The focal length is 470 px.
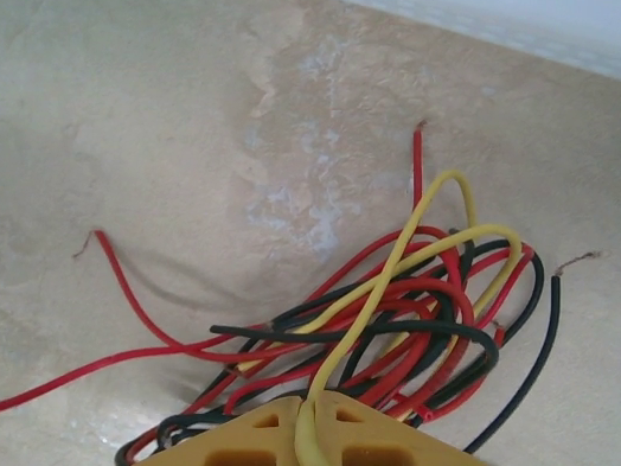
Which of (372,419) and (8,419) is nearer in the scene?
(372,419)

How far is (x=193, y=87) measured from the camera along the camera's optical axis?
0.675 ft

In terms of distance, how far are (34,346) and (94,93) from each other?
0.119 meters

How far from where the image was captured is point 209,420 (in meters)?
0.180

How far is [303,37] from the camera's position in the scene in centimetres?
20.1

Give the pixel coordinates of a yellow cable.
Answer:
(313, 449)

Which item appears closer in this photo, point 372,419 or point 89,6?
point 372,419

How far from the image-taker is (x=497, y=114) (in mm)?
191

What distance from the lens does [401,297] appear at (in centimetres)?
16.7

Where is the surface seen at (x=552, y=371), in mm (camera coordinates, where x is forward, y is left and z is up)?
(186, -98, -56)

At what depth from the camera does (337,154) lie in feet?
0.649

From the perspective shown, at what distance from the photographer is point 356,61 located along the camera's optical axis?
0.198 metres

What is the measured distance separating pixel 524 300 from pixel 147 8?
20.5 centimetres

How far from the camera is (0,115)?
0.216 metres

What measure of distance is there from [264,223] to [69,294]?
9.6cm

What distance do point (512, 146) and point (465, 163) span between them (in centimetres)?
2.0

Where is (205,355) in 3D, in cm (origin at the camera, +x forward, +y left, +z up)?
(19.4, 4.4, -5.1)
